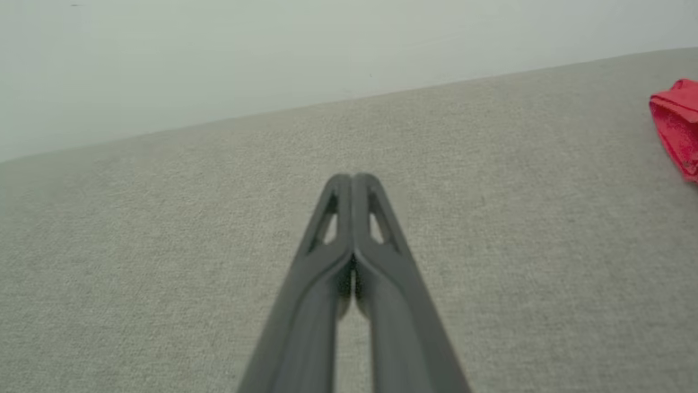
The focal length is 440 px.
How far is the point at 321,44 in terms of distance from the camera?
2.052 feet

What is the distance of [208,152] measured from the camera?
435 mm

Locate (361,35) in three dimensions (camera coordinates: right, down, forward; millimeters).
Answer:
(17, -232, 612)

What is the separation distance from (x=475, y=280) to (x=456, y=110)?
0.20 m

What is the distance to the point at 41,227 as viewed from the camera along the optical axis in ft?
1.26

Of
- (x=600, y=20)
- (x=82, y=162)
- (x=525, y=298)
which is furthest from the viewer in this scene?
(x=600, y=20)

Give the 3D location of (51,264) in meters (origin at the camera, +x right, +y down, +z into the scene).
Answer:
(-0.226, 0.051, 0.332)

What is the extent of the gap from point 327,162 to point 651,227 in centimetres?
22.5

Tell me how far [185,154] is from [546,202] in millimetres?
340

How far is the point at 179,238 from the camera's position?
1.049 ft

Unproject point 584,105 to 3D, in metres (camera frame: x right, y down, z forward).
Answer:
(0.195, -0.076, 0.357)

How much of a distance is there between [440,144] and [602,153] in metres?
0.11

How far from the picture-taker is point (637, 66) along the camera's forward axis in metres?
0.41

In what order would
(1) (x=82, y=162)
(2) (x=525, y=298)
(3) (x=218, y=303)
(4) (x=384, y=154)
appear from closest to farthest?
(2) (x=525, y=298) → (3) (x=218, y=303) → (4) (x=384, y=154) → (1) (x=82, y=162)

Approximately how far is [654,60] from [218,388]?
1.549ft

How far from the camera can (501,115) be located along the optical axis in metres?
0.37

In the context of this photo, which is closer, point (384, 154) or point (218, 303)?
point (218, 303)

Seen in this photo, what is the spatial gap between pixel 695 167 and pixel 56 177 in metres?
0.58

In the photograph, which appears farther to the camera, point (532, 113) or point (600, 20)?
point (600, 20)

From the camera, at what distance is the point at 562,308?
215mm

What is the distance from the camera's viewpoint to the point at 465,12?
578 mm

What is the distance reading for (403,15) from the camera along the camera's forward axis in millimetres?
589
